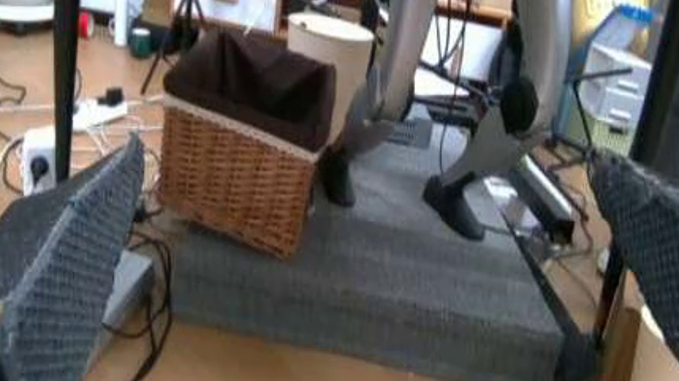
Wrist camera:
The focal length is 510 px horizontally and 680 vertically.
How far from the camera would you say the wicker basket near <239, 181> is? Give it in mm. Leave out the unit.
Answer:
984
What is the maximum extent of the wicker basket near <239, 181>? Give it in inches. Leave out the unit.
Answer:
11.3
